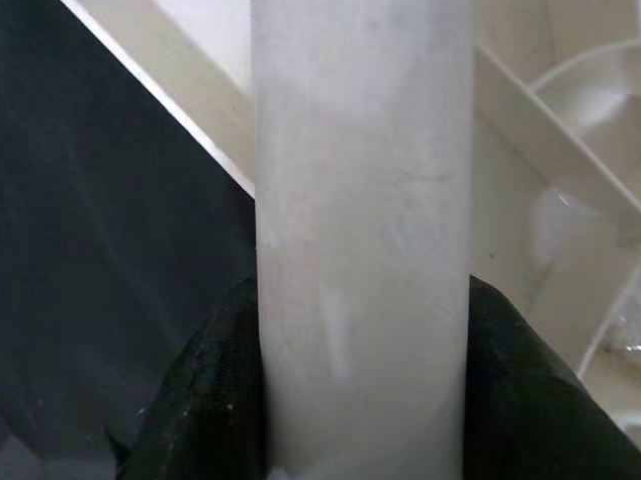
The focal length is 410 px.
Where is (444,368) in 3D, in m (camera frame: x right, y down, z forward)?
(0.019, 0.020, 0.063)

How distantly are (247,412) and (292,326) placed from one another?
15mm

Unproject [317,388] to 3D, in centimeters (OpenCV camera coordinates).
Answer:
(0.0, 2.3, 6.2)

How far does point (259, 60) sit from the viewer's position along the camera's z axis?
6.2cm

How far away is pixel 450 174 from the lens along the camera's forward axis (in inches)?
2.38

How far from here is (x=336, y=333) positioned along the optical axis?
0.198 feet

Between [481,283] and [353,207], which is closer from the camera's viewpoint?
[353,207]

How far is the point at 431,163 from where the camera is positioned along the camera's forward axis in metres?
0.059

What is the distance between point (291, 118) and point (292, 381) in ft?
0.133

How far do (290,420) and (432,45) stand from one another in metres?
0.060

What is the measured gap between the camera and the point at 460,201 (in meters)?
0.062

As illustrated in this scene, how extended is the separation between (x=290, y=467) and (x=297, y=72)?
6.2cm

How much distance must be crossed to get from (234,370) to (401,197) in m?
0.037

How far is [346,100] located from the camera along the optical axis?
0.059 m

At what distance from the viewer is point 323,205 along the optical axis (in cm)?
6.1

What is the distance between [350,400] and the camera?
2.39 inches

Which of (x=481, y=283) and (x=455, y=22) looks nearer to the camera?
(x=455, y=22)

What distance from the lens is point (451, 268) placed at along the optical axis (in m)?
0.062

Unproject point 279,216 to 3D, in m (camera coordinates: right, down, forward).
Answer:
(-0.006, -0.004, 0.064)
